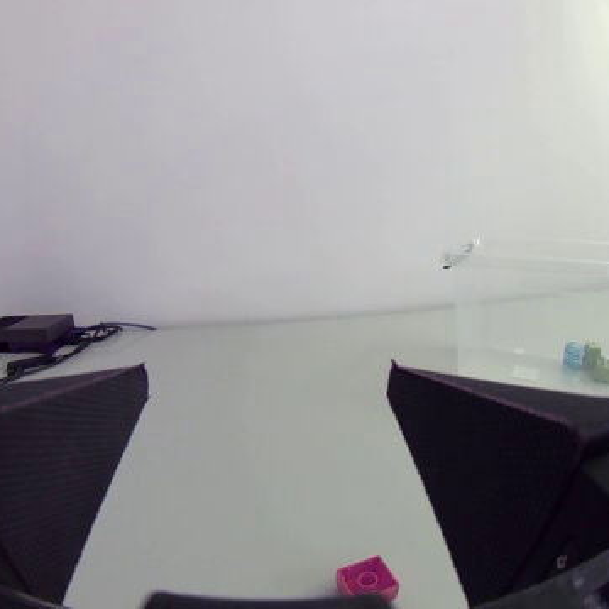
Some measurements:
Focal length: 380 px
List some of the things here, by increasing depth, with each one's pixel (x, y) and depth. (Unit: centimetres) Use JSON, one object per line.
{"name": "pink toy brick", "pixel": [369, 576], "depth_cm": 18.5}
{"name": "light blue cube", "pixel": [574, 354], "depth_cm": 33.2}

